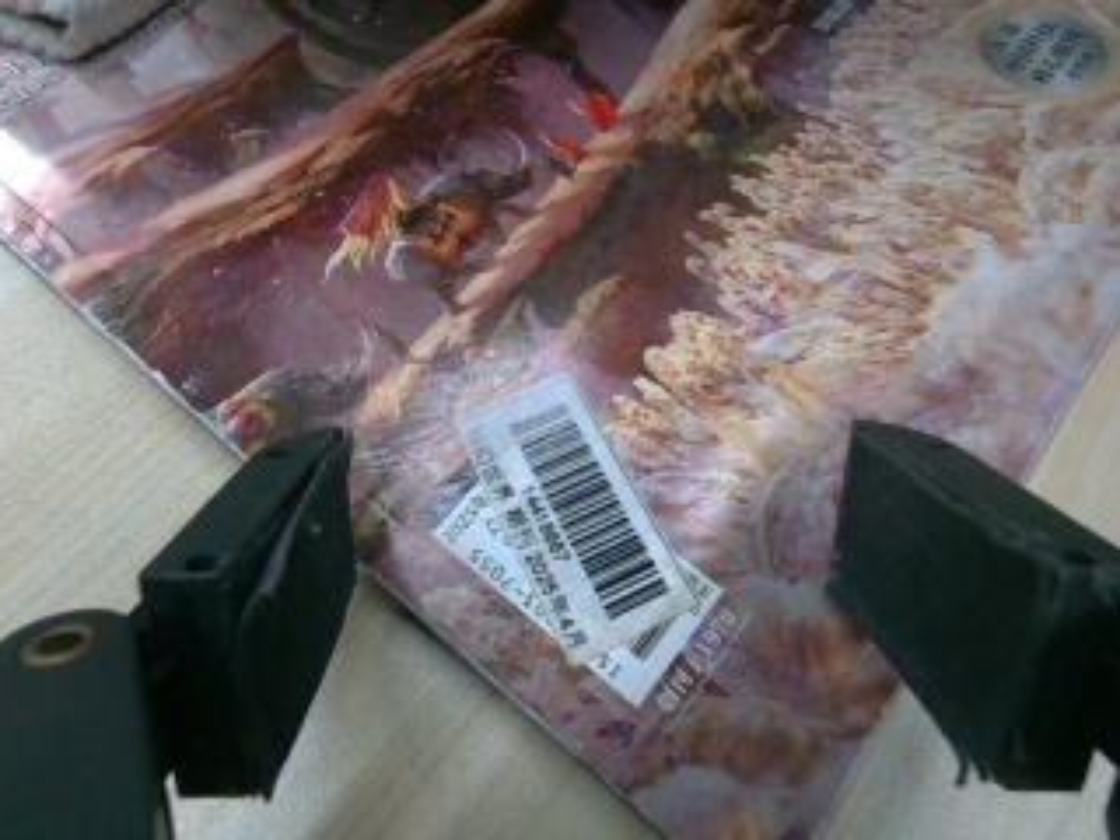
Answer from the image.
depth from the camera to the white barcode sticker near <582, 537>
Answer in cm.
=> 11 cm.
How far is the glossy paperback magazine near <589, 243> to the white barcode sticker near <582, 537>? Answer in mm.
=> 53 mm.
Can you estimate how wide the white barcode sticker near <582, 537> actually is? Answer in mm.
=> 19 mm.
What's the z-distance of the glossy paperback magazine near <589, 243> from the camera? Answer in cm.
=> 13 cm.
